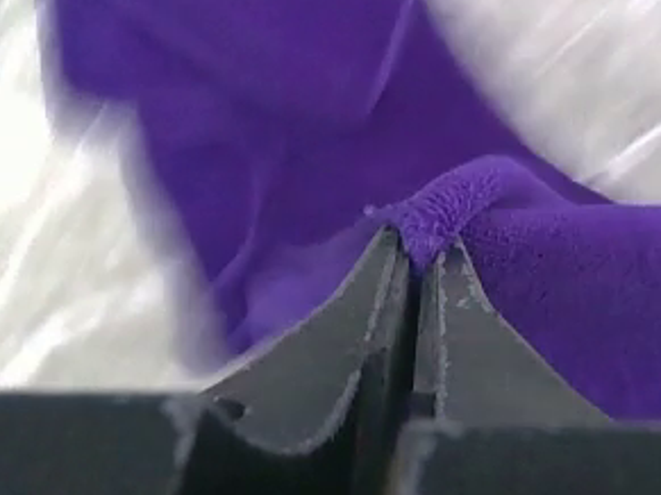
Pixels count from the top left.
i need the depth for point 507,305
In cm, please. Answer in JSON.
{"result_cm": 17.4}

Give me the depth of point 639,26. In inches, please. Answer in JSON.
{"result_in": 23.5}

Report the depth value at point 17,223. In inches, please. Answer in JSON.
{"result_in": 19.0}

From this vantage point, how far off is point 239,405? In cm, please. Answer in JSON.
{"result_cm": 8.0}

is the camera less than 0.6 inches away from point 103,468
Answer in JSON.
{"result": false}

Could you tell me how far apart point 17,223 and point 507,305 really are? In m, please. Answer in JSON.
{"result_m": 0.365}

